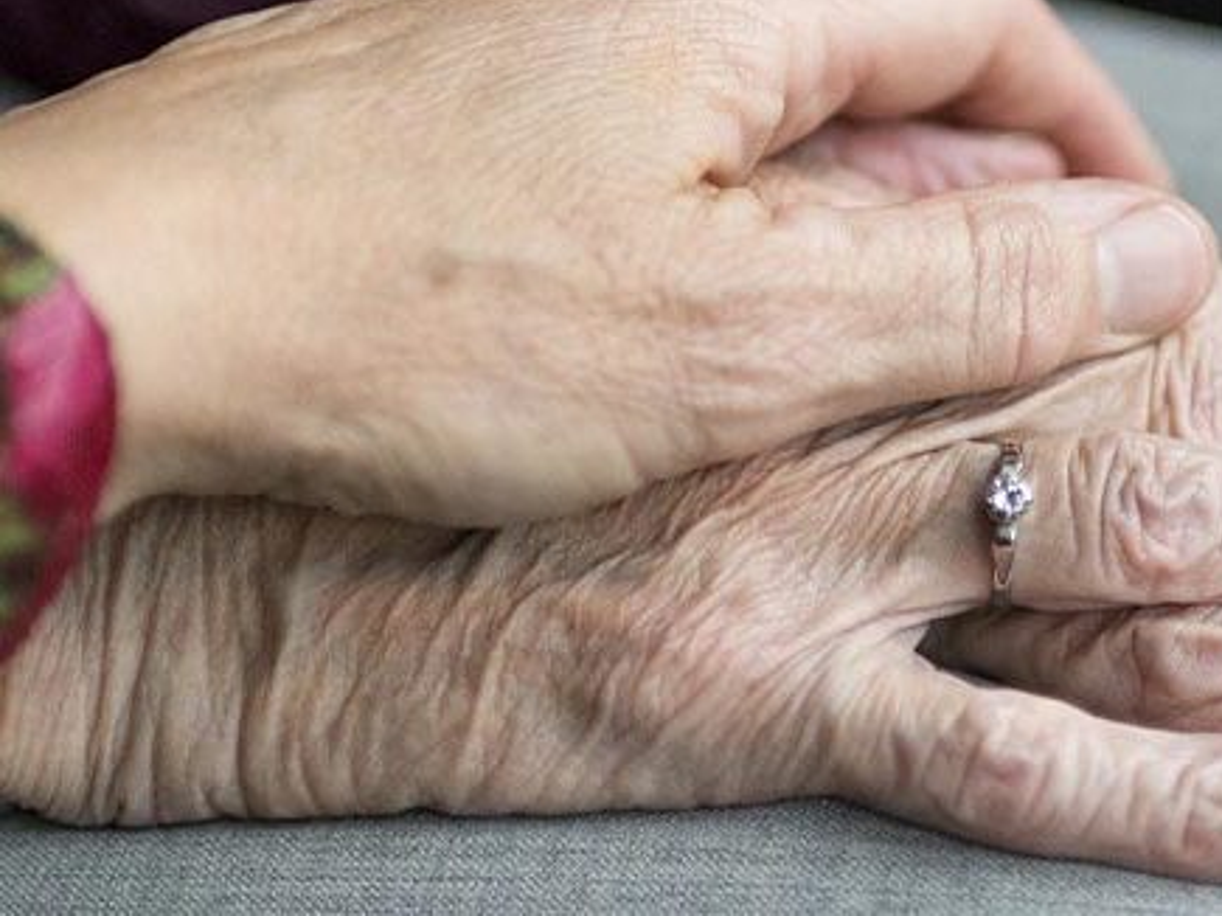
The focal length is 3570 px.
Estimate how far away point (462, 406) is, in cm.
38.7
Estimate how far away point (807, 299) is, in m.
0.40
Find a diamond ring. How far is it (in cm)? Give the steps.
Pixel: (1007, 515)
Endpoints: (998, 608), (1012, 442)
Size in pixels = sqrt((1012 - 998)^2 + (608 - 442)^2) = 167 px
True size: about 1.9 cm
Depth = focal length * true size / size in pixels = 3570 * 1.9 / 167 = 40.6 cm
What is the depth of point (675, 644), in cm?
39.8
